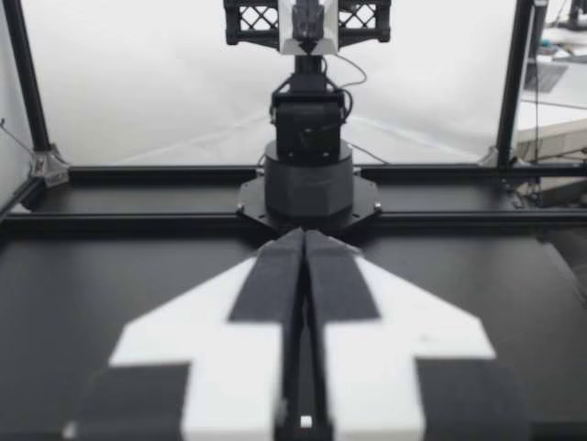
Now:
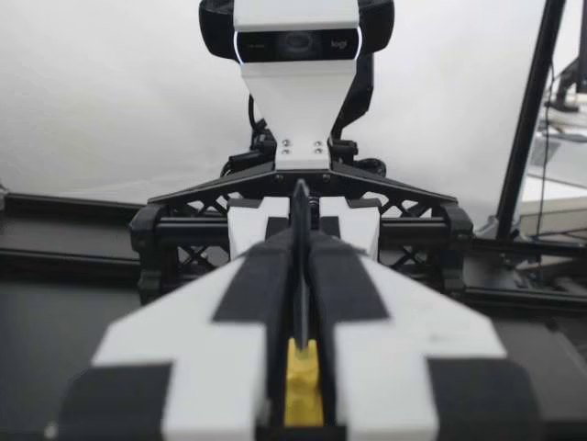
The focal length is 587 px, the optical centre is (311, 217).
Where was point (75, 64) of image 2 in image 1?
[112, 48]
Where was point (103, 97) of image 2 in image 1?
[139, 74]
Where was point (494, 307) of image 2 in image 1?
[493, 227]
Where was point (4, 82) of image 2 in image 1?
[54, 70]
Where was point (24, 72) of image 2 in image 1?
[70, 59]
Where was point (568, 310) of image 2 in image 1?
[558, 224]
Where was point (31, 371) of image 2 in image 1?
[118, 306]
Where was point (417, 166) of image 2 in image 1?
[423, 107]
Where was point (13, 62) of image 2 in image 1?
[60, 52]
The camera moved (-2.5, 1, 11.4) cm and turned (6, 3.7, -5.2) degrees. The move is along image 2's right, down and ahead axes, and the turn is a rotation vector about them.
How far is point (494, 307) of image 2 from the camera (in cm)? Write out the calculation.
In image 1: (493, 227)
Lens distortion: small
With the camera's turn undone = (493, 227) rotated by (-6, -3.7, 5.2) degrees = (449, 303)
Disparity in x = 449 - 494 = -45 px
Pixels from centre = 449 - 311 = 138 px
Depth = (focal length * move right - pixels from centre * move ahead) / disparity = (587 * (-2.5) - 138 * 11.4) / (-45) = (-1467.5 - 1573.2) / (-45) = -3040.7 / (-45) = 67.6 cm
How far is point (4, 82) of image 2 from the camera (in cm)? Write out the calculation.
In image 1: (54, 70)
Lens distortion: small
With the camera's turn undone = (54, 70) rotated by (-6, -3.7, 5.2) degrees = (26, 106)
Disparity in y = 106 - 82 = 24 px
Pixels from centre = 106 - 217 = -111 px
Depth = (focal length * move down - pixels from centre * move ahead) / disparity = (587 * 1 - (-111) * 11.4) / 24 = (587 - (-1265.4)) / 24 = 1852.4 / 24 = 77.2 cm
